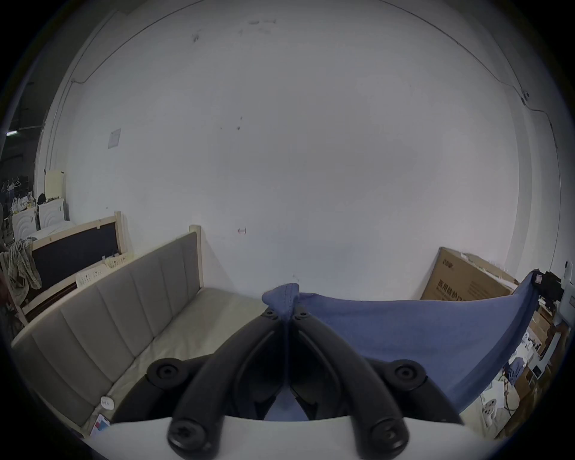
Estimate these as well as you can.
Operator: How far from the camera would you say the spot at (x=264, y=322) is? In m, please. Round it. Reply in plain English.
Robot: Relative to the camera, the spot at (x=264, y=322) sits at a depth of 0.08 metres.
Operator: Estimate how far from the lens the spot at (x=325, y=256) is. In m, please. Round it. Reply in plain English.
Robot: In camera coordinates, the spot at (x=325, y=256) has a depth of 0.90 metres.
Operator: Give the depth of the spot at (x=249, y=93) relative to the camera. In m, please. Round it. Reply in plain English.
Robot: In camera coordinates, the spot at (x=249, y=93) has a depth of 0.71 metres.
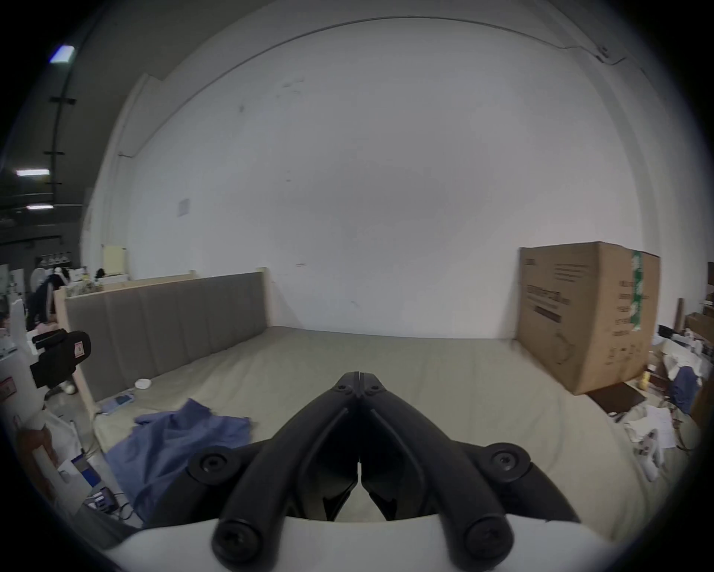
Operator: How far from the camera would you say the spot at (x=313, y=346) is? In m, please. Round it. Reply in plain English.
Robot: Relative to the camera, the spot at (x=313, y=346) sits at a depth of 1.00 metres.
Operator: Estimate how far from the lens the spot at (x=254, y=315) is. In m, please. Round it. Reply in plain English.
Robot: In camera coordinates, the spot at (x=254, y=315) has a depth of 1.16 metres.
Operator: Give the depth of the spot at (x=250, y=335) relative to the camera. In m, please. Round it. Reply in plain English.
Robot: In camera coordinates, the spot at (x=250, y=335) has a depth of 1.12 metres.
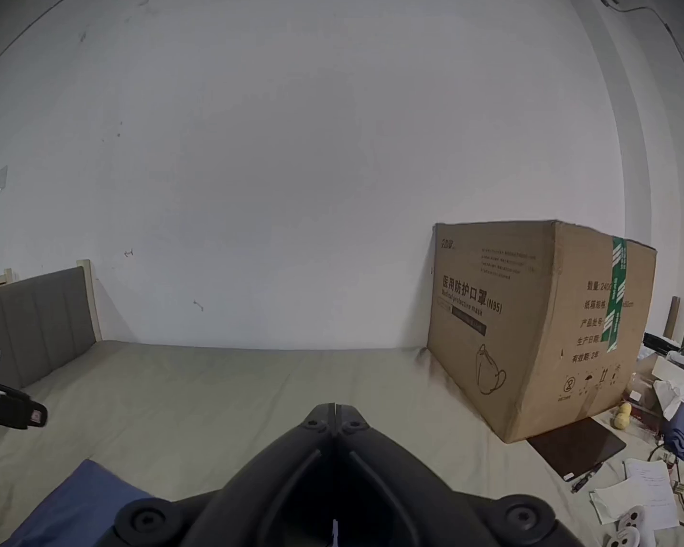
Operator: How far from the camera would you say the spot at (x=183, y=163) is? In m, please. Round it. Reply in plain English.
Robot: Relative to the camera, the spot at (x=183, y=163) sits at a depth of 0.90 metres.
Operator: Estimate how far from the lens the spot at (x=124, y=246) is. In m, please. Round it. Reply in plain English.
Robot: In camera coordinates, the spot at (x=124, y=246) has a depth of 0.92 metres.
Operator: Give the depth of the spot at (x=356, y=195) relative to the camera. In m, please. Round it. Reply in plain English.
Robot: In camera coordinates, the spot at (x=356, y=195) has a depth of 0.97 metres.
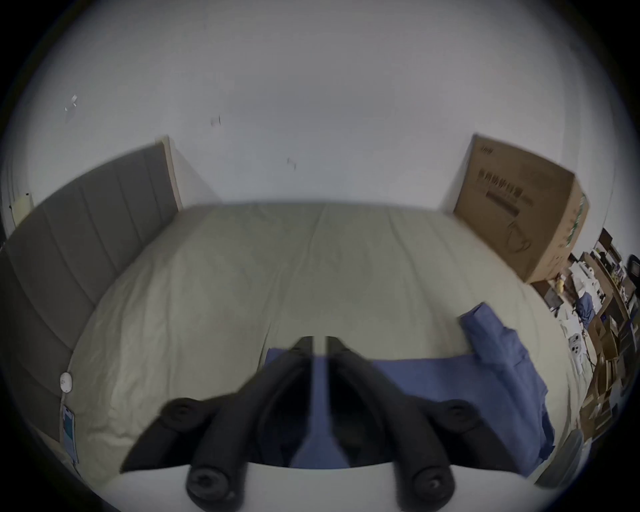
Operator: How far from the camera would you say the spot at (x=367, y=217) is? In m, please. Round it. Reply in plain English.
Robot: Relative to the camera, the spot at (x=367, y=217) sits at a depth of 0.73 metres.
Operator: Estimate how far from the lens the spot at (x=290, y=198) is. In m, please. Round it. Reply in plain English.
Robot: In camera coordinates, the spot at (x=290, y=198) has a depth of 0.84 metres.
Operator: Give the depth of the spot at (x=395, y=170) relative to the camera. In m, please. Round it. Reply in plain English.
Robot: In camera coordinates, the spot at (x=395, y=170) has a depth of 0.79 metres.
